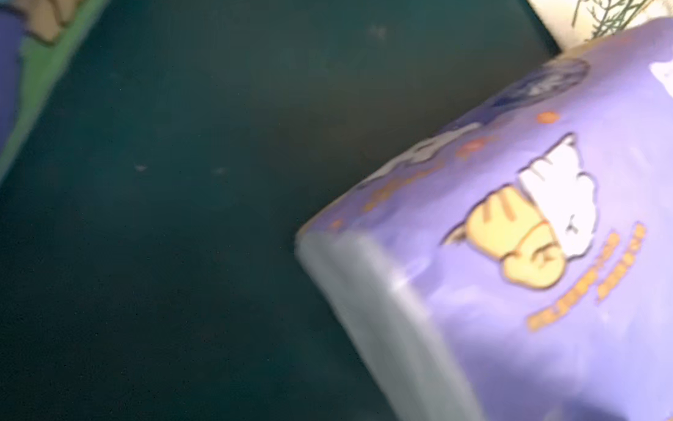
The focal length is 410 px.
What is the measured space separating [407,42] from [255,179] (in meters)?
0.065

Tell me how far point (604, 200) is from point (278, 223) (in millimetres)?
83

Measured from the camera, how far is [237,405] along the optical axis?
4.45 inches

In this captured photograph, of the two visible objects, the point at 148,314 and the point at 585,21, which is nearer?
the point at 148,314

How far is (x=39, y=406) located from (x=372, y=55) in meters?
0.115

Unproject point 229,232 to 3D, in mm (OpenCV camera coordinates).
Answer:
(-26, 5, 115)

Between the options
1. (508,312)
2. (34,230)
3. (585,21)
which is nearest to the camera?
(508,312)

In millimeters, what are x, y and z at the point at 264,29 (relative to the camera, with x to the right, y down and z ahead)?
(-19, -48, 121)

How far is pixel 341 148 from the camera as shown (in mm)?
125

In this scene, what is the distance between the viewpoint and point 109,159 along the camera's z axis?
109 mm

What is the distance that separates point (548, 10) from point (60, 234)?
6.66 inches

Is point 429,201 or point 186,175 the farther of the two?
point 186,175

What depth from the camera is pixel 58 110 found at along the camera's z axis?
107 millimetres

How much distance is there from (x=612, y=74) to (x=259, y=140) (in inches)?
3.78

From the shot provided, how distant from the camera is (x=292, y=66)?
0.122 metres

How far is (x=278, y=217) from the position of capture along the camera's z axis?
4.67 inches

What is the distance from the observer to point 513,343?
0.074 metres

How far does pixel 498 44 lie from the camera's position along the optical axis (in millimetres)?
145

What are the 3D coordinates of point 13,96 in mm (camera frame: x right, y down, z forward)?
(-55, -19, 85)

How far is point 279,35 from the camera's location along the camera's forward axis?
122 mm

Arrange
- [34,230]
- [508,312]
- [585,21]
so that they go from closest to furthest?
1. [508,312]
2. [34,230]
3. [585,21]

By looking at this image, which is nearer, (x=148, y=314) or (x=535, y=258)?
(x=535, y=258)

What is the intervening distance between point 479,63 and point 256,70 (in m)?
0.078
